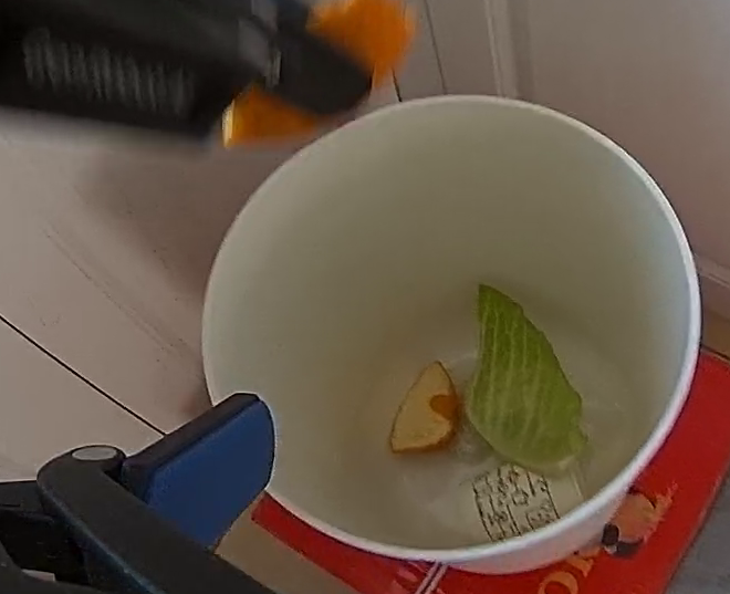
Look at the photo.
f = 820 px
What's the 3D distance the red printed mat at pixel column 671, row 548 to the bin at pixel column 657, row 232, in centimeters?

31.1

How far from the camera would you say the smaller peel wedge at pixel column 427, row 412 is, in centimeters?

60.1

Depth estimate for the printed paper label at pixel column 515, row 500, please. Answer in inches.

21.5

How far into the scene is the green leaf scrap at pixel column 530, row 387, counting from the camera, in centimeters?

56.7

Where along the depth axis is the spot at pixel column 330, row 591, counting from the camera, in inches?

31.2

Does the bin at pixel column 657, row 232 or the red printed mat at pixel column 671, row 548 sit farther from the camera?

red printed mat

